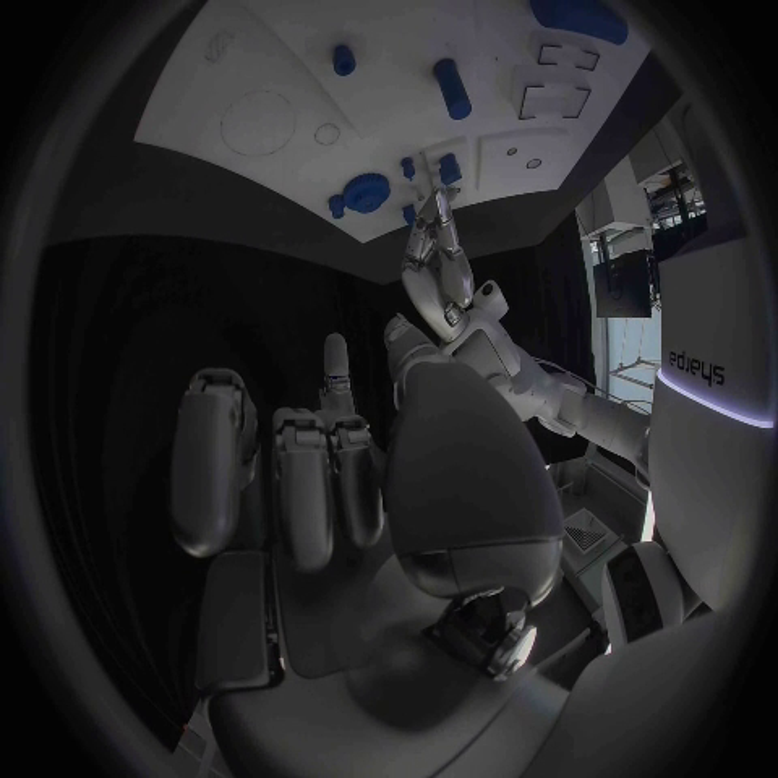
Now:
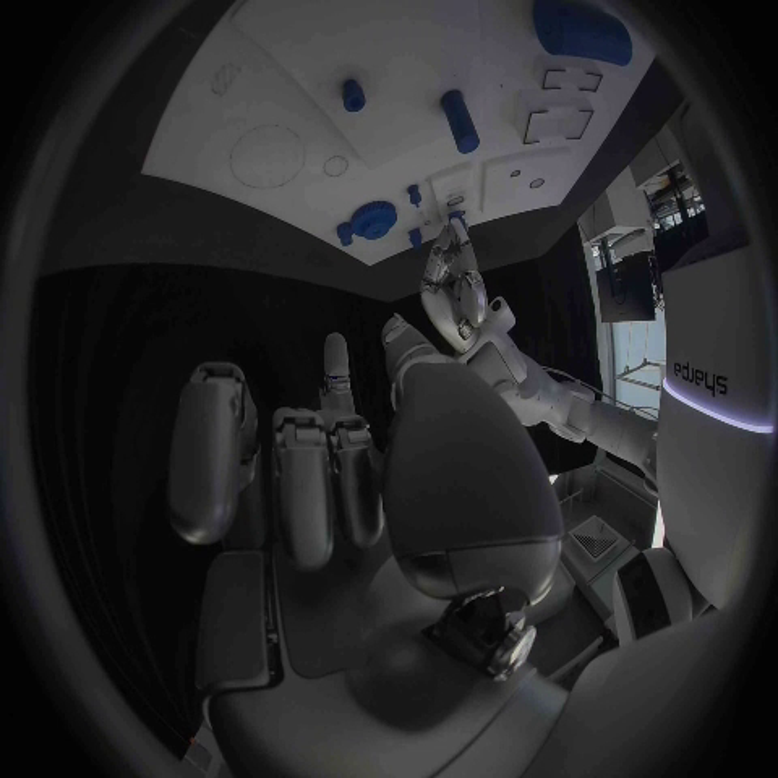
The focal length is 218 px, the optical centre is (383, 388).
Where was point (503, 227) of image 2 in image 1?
[499, 210]
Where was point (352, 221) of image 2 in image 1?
[344, 193]
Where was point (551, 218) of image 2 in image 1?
[549, 203]
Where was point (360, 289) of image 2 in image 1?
[353, 268]
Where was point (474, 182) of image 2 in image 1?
[469, 158]
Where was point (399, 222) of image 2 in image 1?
[392, 197]
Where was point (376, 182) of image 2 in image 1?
[369, 153]
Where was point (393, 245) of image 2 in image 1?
[386, 221]
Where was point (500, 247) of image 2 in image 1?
[496, 231]
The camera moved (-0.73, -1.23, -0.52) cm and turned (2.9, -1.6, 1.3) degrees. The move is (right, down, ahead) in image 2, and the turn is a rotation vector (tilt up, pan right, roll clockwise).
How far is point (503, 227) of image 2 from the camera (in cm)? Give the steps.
Same point in image 1: (499, 210)
Lens distortion: too large to triangulate
Estimated depth ≈ 35.3 cm
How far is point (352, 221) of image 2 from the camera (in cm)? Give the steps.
Same point in image 1: (344, 193)
Lens distortion: too large to triangulate
Estimated depth ≈ 24.4 cm
